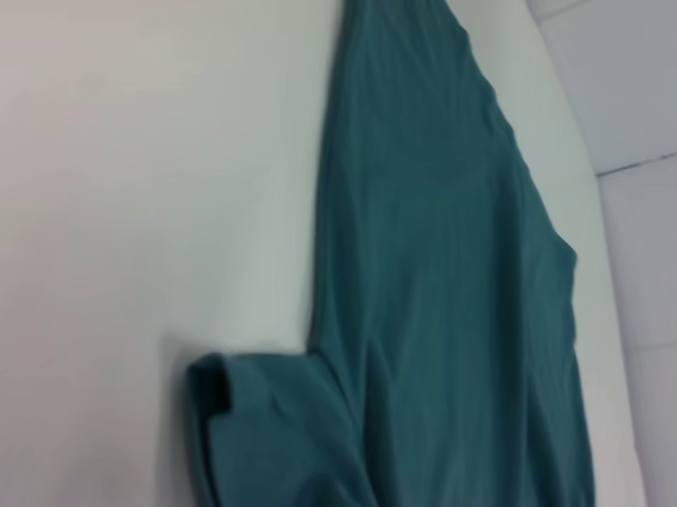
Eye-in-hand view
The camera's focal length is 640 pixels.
Pixel (581, 306) further away than pixel (599, 468)?
Answer: Yes
what is distance of pixel (181, 431) to the camera
(in millimetres)
Answer: 201 millimeters
Please report the distance between the lens and pixel (280, 322). (in millimetres)
Answer: 261 millimeters
